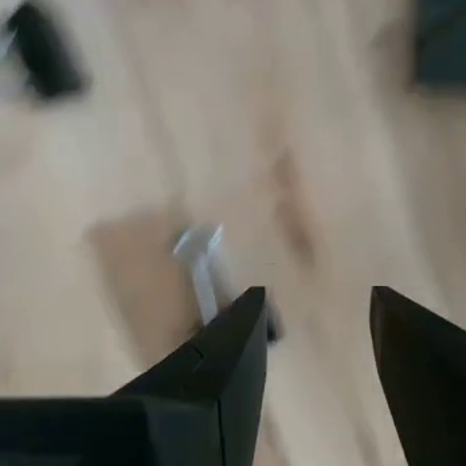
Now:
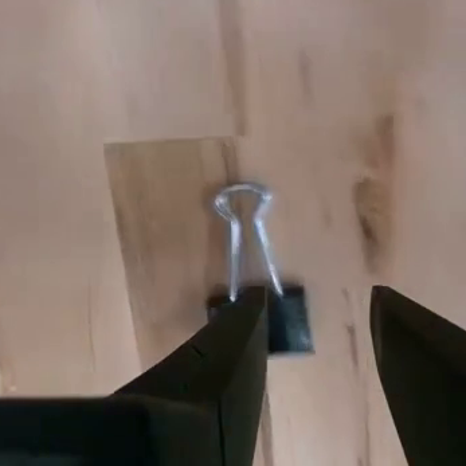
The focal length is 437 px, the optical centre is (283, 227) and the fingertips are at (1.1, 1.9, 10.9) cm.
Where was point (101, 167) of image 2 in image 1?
[80, 245]
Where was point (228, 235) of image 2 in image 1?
[190, 276]
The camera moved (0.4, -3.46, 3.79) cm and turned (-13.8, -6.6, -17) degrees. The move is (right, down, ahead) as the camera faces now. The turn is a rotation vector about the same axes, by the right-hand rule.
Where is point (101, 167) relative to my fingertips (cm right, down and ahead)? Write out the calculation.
In image 1: (80, 245)
Lens distortion: small
Corrected for the turn = (80, 245) rotated by (13.8, 6.6, 17) degrees = (151, 89)
Disparity in y = 89 - 167 = -78 px
Pixels from centre = 89 - 227 = -138 px
Depth = (focal length * move down - pixels from centre * move ahead) / disparity = (437 * (-3.46) - (-138) * 3.79) / (-78) = (-1512.02 - (-523.02)) / (-78) = -989 / (-78) = 12.7 cm
Right of the camera = (x - centre x) * depth / focal length = (101 - 283) * 12.7 / 437 = -5.3 cm
Down from the camera = (y - centre y) * depth / focal length = (167 - 227) * 12.7 / 437 = -1.7 cm
Offset = (right, down, depth) - fingertips = (-5.3, -1.7, 12.7) - (1.1, 1.9, 10.9) = (-6.4, -3.6, 1.8) cm
Between the fingers? no
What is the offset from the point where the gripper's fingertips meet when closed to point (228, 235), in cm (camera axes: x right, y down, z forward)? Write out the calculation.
In image 1: (190, 276)
Lens distortion: small
Corrected for the turn = (190, 276) rotated by (13.8, 6.6, 17) degrees = (246, 150)
Disparity in y = 150 - 235 = -85 px
Pixels from centre = 150 - 227 = -77 px
Depth = (focal length * move down - pixels from centre * move ahead) / disparity = (437 * (-3.46) - (-77) * 3.79) / (-85) = (-1512.02 - (-291.83)) / (-85) = -1220.19 / (-85) = 14.4 cm
Right of the camera = (x - centre x) * depth / focal length = (228 - 283) * 14.4 / 437 = -1.8 cm
Down from the camera = (y - centre y) * depth / focal length = (235 - 227) * 14.4 / 437 = 0.3 cm
Offset = (right, down, depth) - fingertips = (-1.8, 0.3, 14.4) - (1.1, 1.9, 10.9) = (-2.9, -1.6, 3.5) cm
Between the fingers? no
